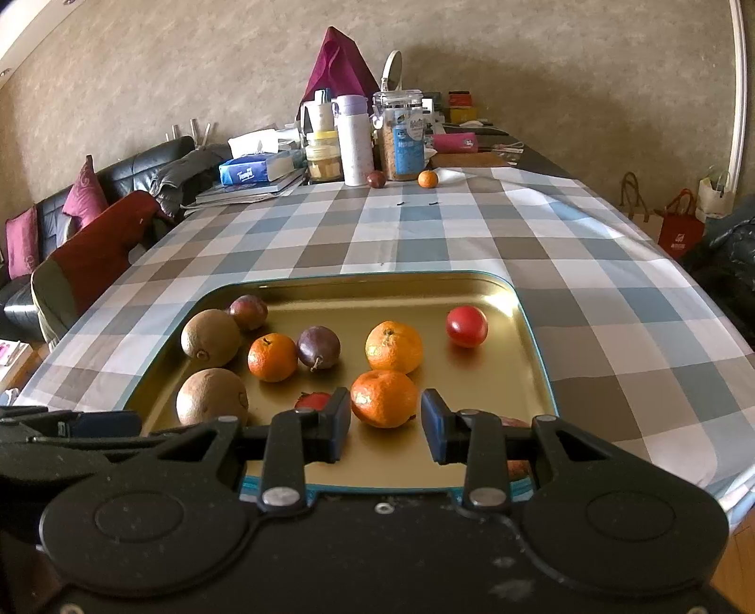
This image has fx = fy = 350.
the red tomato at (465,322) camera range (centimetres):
28
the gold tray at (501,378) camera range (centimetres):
26
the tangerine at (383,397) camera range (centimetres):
22
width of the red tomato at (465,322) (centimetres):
3
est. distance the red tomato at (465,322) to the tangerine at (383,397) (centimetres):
10
